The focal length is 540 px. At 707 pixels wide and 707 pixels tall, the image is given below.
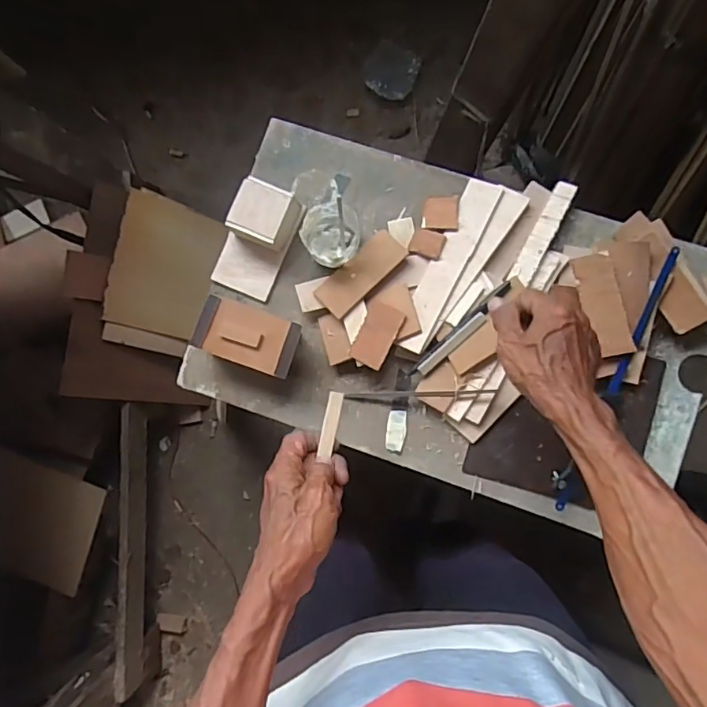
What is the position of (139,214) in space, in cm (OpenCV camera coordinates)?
(-40.0, -26.0, 100.6)

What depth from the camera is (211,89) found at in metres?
1.251

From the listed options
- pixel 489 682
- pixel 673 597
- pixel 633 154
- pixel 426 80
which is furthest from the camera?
pixel 426 80

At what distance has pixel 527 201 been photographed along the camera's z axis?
60.1 centimetres

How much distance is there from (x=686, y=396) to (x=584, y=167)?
1.728 ft

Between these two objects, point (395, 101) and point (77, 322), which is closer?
point (77, 322)

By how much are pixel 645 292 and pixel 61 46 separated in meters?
1.385

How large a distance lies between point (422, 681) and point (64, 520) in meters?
0.921

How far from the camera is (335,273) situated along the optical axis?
0.619 m

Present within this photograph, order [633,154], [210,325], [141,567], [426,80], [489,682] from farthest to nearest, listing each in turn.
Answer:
[426,80] → [141,567] → [633,154] → [210,325] → [489,682]

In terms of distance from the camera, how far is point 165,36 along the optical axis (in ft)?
4.095

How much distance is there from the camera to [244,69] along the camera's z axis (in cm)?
123.8

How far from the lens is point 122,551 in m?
1.043

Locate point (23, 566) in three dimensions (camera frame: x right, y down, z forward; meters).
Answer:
(-0.616, 0.397, 1.004)

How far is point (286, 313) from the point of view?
0.638 meters

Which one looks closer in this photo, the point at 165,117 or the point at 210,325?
the point at 210,325

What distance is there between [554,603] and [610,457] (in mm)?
240

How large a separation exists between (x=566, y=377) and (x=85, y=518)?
986 millimetres

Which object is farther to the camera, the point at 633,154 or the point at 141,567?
the point at 141,567

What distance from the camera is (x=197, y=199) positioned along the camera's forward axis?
3.984ft

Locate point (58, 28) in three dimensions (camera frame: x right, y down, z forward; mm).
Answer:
(-690, -760, 1257)

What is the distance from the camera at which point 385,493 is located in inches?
46.13

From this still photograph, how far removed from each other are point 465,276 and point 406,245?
3.14 inches
